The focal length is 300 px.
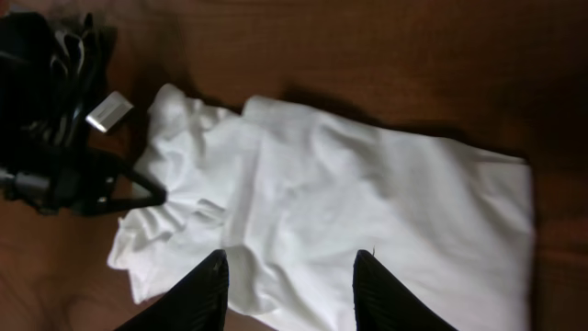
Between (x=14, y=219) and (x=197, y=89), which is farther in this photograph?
(x=14, y=219)

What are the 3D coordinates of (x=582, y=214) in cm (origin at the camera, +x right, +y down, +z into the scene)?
(18.1, 3.1, 18.4)

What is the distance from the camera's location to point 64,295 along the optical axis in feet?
1.408

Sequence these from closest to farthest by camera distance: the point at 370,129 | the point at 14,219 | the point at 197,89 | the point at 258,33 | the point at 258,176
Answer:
1. the point at 370,129
2. the point at 258,176
3. the point at 258,33
4. the point at 197,89
5. the point at 14,219

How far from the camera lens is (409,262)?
0.734ft

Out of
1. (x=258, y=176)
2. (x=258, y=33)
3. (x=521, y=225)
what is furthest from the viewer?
(x=258, y=33)

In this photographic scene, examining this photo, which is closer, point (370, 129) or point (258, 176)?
point (370, 129)

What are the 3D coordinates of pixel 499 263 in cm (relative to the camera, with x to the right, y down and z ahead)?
(13.8, 6.6, 19.5)

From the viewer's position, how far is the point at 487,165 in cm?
20.8

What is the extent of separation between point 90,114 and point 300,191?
0.766ft

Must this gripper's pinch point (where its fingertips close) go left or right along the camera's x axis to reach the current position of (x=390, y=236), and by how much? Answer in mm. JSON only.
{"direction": "right", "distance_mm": 78}

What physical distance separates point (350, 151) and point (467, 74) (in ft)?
0.345

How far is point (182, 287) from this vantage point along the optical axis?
68 mm

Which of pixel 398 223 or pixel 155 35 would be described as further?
pixel 155 35

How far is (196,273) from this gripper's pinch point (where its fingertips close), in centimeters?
3.2

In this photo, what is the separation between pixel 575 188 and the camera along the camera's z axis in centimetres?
18.7

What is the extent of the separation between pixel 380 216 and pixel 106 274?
369 mm

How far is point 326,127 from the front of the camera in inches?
10.57

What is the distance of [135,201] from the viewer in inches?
13.03

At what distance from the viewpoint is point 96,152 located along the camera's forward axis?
0.309m

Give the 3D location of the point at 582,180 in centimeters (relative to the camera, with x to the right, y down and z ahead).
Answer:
(18.3, 1.0, 18.6)

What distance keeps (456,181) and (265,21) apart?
0.823 feet

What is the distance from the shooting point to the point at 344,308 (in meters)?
0.240

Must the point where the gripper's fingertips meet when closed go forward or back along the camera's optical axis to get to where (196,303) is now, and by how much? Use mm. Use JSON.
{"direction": "back", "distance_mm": 30}

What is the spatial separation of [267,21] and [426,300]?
11.97 inches

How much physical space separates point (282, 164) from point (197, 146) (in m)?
0.106

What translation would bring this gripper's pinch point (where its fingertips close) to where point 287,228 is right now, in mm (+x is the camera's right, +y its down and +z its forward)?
(-4, 24, 178)
